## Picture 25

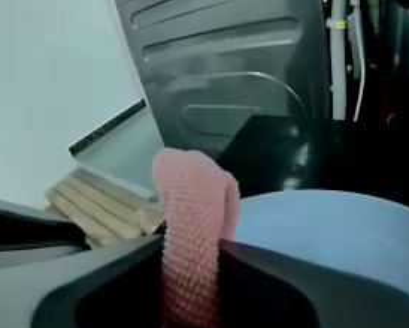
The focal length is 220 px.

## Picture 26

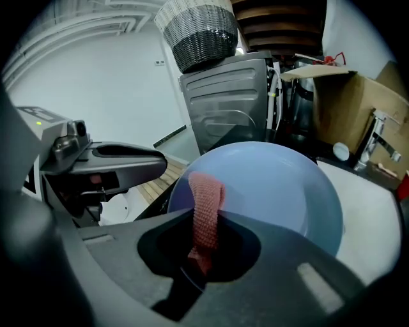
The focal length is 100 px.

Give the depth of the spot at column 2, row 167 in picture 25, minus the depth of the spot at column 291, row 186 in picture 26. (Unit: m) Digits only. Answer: 1.13
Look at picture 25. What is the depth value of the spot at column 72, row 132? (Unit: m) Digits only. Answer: 1.66
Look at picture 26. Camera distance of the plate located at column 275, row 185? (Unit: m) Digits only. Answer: 0.14
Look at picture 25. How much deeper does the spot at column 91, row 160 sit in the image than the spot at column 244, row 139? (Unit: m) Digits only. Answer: 1.35
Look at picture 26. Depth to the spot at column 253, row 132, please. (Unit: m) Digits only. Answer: 0.31
